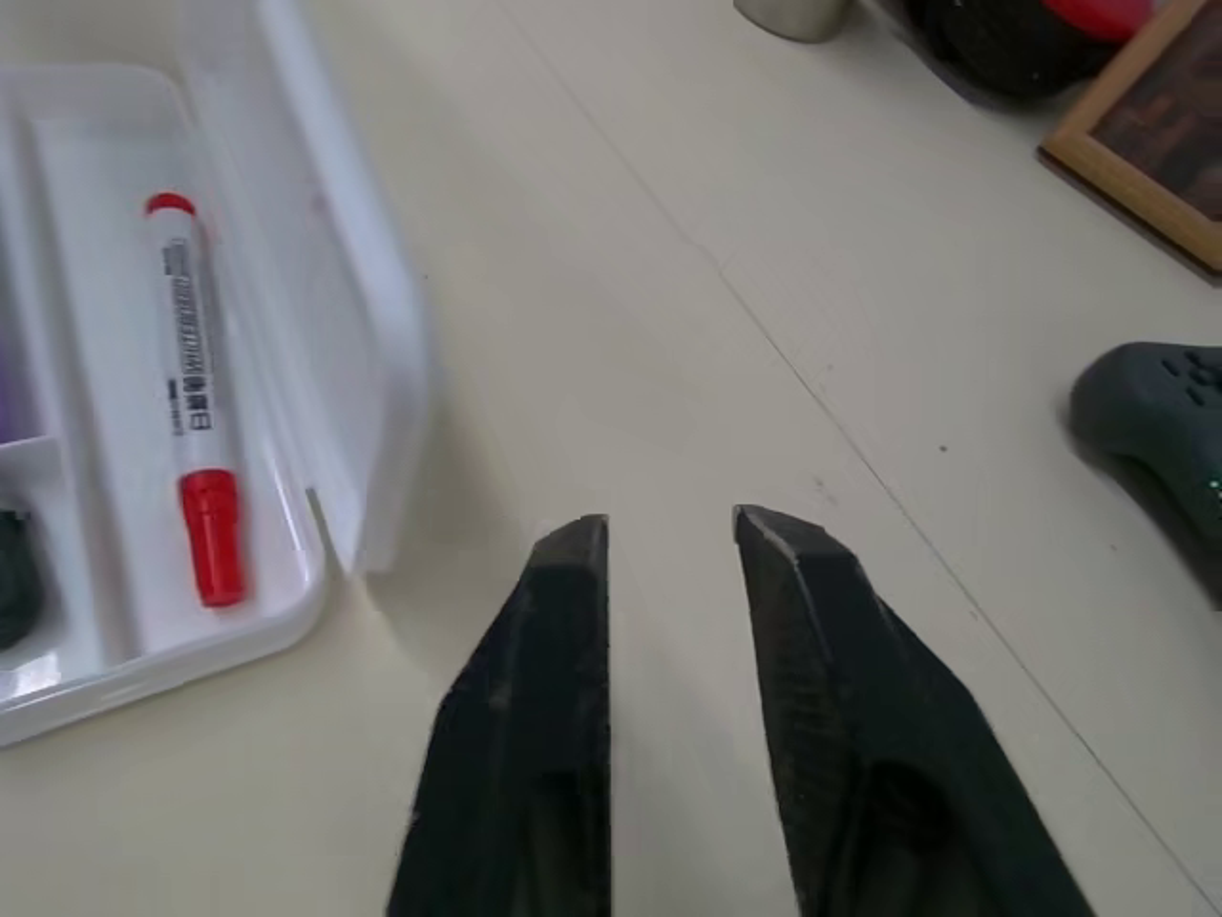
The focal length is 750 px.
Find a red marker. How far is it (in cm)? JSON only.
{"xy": [197, 419], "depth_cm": 18.5}
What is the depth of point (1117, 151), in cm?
36.0
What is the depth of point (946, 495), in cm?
25.3
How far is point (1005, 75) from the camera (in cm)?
39.1
